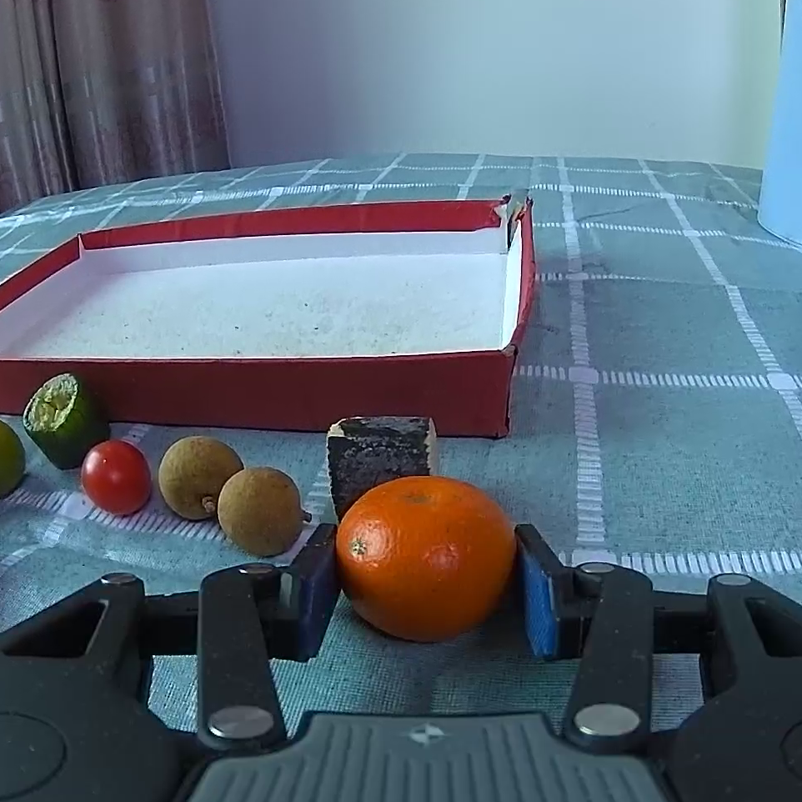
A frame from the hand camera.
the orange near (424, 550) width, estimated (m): 0.035
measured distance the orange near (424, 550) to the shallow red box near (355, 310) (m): 0.223
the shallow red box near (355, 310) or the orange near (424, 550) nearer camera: orange
